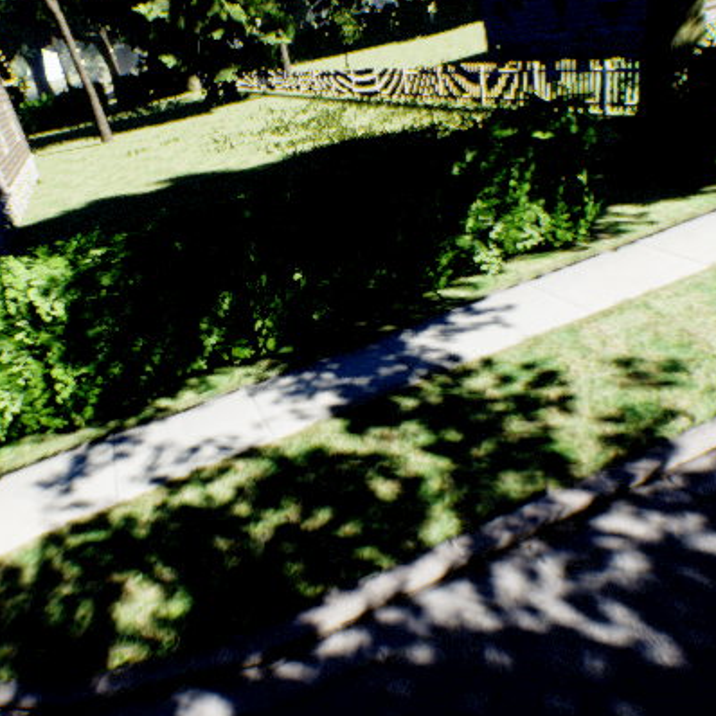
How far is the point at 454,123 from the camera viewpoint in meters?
17.8

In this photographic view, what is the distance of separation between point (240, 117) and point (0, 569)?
29.1 metres

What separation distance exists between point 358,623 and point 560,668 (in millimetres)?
1291

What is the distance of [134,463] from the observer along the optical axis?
601 cm

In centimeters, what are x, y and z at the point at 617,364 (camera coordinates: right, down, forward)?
(256, 2, 631)

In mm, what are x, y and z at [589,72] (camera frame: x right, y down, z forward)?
(5871, -7440, 15334)

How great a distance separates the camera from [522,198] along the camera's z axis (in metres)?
8.10

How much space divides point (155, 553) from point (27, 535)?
146cm

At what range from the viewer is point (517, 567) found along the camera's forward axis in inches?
182

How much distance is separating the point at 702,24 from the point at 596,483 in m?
9.32

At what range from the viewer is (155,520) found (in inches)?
208

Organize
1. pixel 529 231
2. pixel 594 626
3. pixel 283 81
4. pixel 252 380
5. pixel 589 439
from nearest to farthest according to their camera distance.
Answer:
pixel 594 626 < pixel 589 439 < pixel 252 380 < pixel 529 231 < pixel 283 81

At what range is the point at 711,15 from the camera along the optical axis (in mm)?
20218

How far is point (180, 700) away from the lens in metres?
3.98

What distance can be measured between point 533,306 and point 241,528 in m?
4.54

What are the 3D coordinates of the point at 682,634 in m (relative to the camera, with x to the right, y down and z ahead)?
(1.96, 1.68, 4.10)

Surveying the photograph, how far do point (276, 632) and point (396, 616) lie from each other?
2.84ft

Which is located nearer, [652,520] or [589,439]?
[652,520]

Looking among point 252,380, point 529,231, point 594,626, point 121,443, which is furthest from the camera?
point 529,231

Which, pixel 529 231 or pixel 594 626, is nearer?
pixel 594 626

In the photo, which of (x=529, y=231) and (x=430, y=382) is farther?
(x=529, y=231)

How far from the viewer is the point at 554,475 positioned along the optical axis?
5.16m

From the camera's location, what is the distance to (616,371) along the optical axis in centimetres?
622
